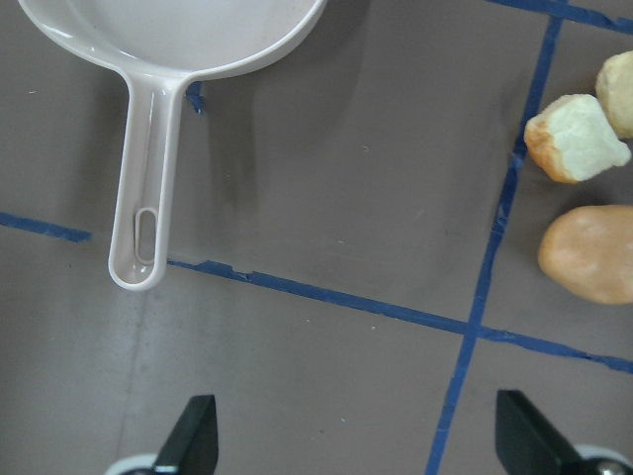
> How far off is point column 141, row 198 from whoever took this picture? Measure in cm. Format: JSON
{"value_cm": 26.9}
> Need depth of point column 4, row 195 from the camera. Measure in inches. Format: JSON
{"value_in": 13.9}
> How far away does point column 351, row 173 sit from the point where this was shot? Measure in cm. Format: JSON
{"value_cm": 34.2}
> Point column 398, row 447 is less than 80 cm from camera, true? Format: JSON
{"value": true}
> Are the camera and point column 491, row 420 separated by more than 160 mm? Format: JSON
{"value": true}
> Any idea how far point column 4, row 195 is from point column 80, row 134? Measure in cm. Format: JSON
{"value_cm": 7.8}
